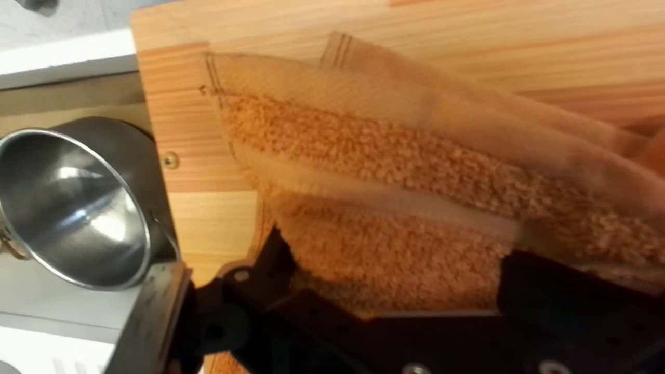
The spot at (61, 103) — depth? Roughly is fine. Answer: It's about 12 inches away.
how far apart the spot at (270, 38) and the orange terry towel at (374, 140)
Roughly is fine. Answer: 2 inches or so.
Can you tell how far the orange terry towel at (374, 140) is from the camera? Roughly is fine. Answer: That's 5 inches.
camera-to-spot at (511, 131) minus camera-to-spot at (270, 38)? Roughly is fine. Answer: Looks like -1 inch.
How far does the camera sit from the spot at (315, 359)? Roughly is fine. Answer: 3 inches, roughly.
